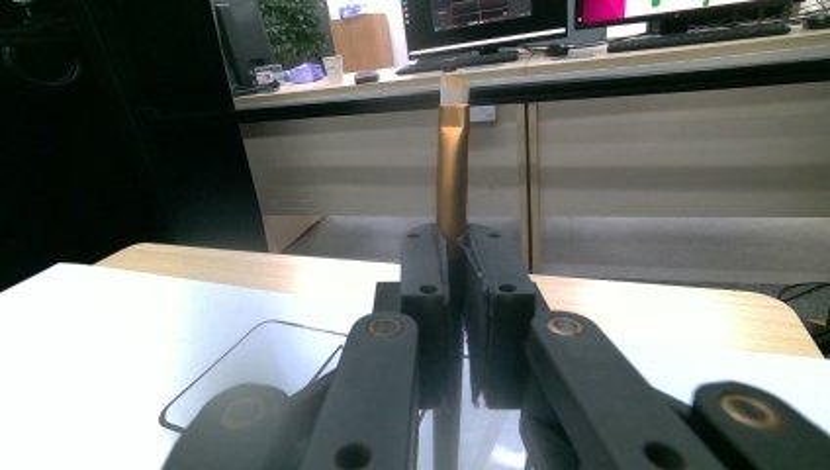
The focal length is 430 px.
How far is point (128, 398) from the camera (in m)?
0.31
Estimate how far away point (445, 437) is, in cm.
9.4
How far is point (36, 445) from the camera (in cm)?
28.3
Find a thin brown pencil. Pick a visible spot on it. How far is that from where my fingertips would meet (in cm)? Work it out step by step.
Where the fingertips would meet: at (448, 258), depth ~ 11.2 cm
Thin brown pencil: at (451, 177), depth ~ 10.2 cm
Forward = object depth - fingertip depth = 10.2 - 11.2 = -1.0 cm
Right of the fingertips ~ 0.0 cm
Down from the fingertips ~ -2.0 cm
Distance = sqrt(forward**2 + right**2 + down**2) = sqrt((-1.0)**2 + 0.0**2 + (-2.0)**2) = 2.2 cm
